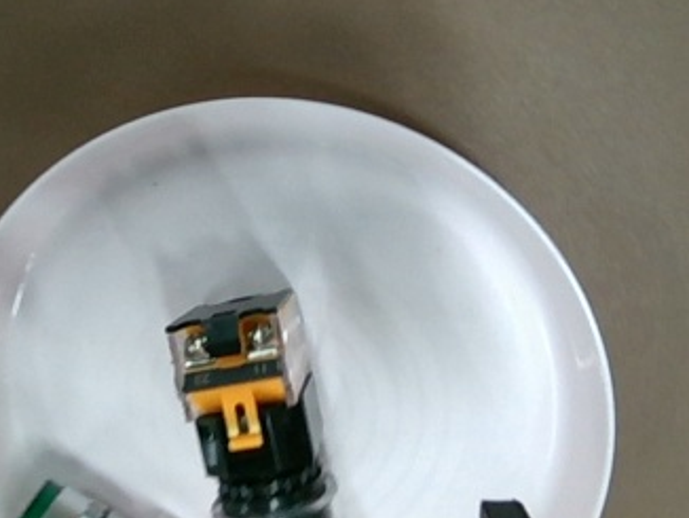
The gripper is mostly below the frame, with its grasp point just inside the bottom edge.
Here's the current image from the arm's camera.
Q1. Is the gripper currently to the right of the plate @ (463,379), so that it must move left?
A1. no

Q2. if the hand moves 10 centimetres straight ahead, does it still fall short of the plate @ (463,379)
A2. no

